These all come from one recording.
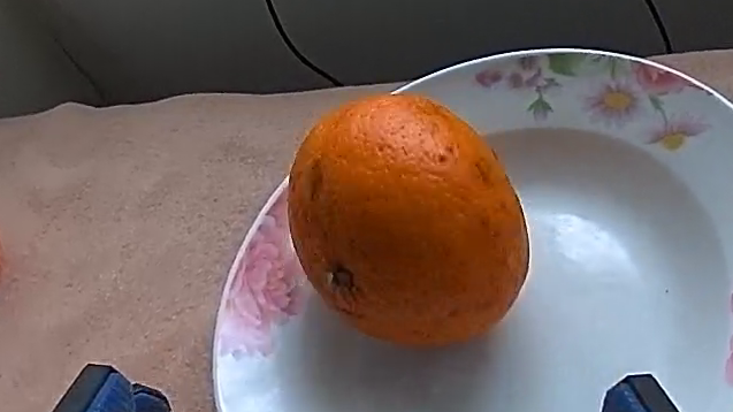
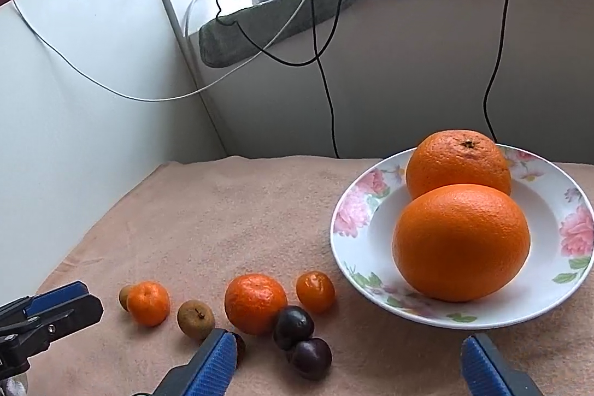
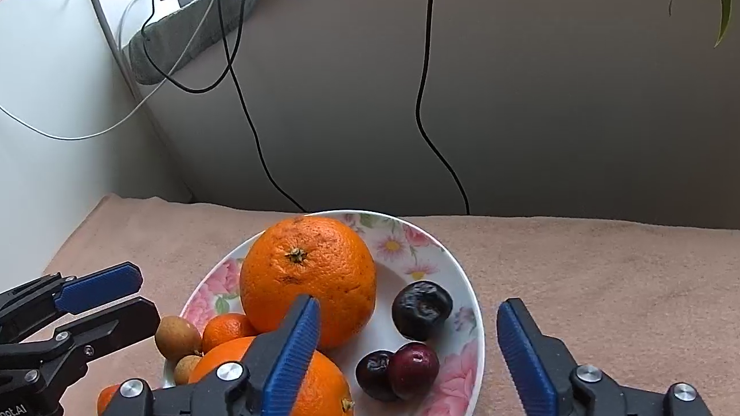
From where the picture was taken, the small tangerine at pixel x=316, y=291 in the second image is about twenty-one centimetres away.
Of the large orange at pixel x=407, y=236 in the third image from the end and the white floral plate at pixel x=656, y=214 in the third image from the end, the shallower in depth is the large orange.
